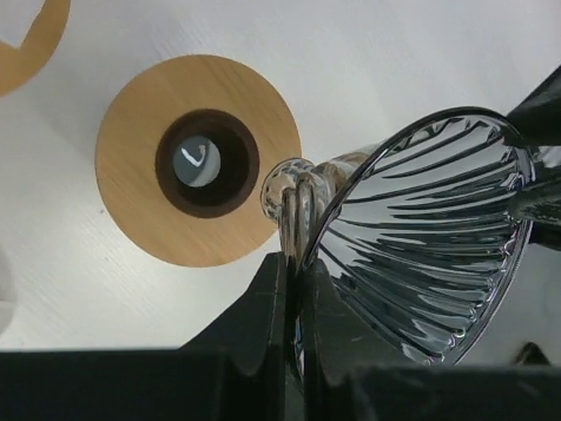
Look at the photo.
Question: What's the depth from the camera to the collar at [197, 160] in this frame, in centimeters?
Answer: 28 centimeters.

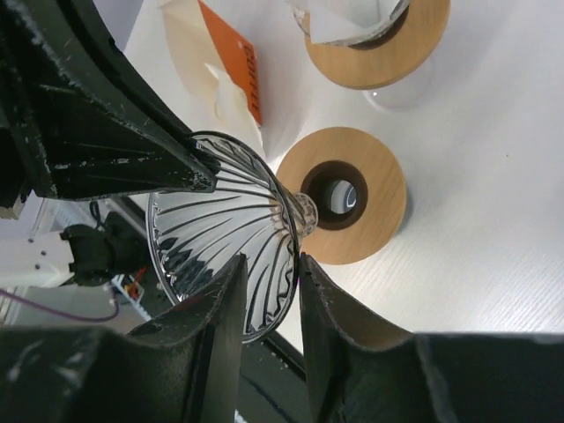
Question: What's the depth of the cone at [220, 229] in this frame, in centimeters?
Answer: 22 centimeters.

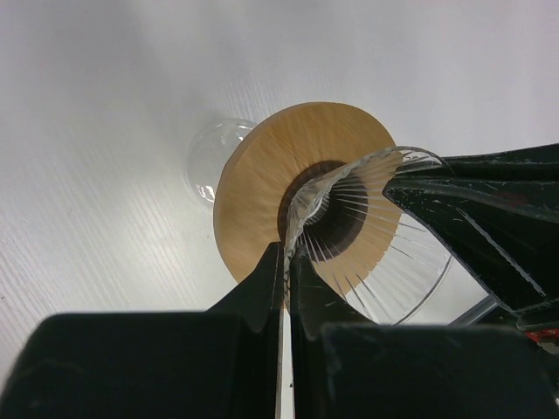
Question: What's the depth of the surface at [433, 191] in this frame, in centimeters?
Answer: 15 centimeters.

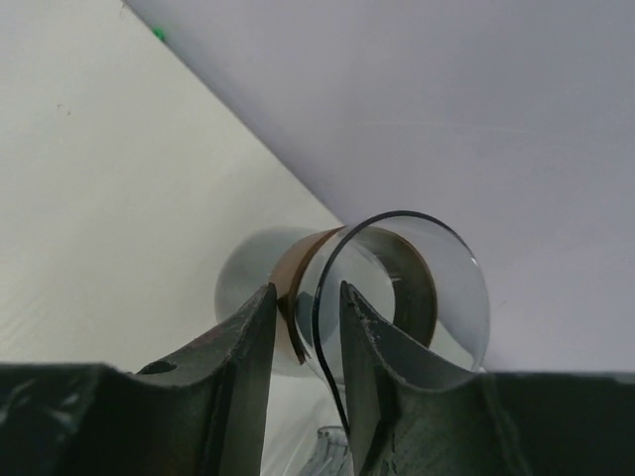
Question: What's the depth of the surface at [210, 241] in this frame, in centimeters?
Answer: 23 centimeters.

